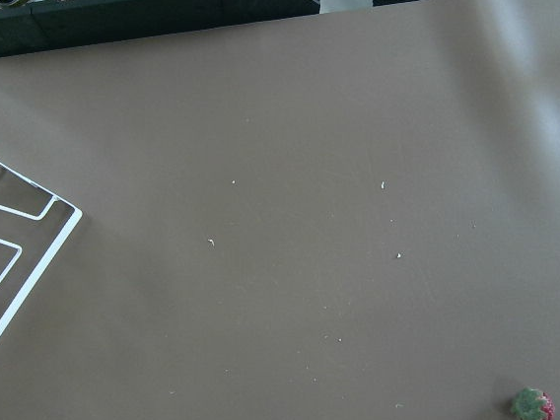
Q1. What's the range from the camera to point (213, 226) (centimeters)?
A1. 43.9 centimeters.

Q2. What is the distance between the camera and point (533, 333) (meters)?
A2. 0.418 meters.

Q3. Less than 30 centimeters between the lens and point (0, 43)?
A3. Nope.

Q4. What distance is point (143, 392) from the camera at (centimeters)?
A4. 39.6 centimeters.

